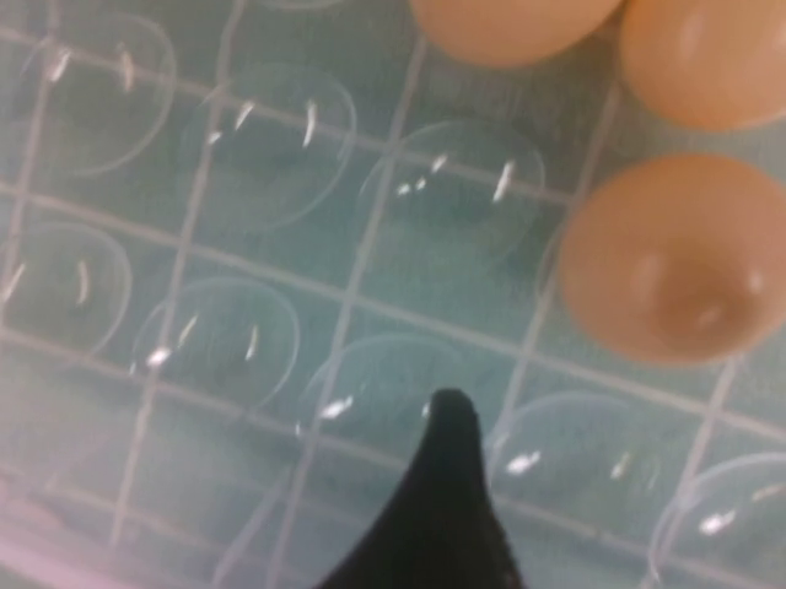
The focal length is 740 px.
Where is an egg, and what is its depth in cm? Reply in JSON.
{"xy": [672, 263], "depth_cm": 14.9}
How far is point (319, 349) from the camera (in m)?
0.203
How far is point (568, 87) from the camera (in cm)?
18.2
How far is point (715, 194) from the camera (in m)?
0.147
